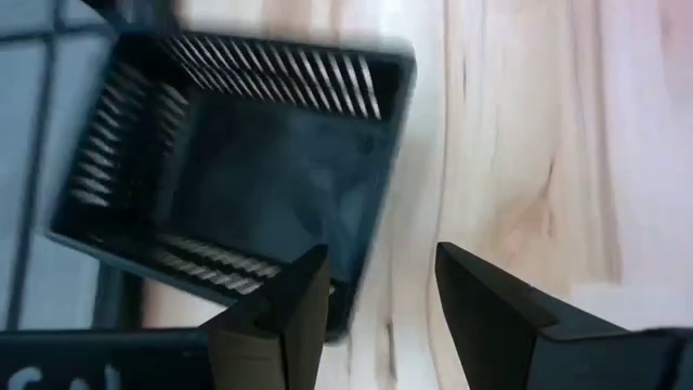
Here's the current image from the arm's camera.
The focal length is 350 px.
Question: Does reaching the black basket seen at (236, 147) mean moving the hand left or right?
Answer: left

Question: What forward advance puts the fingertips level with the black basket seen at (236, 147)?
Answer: 106 millimeters

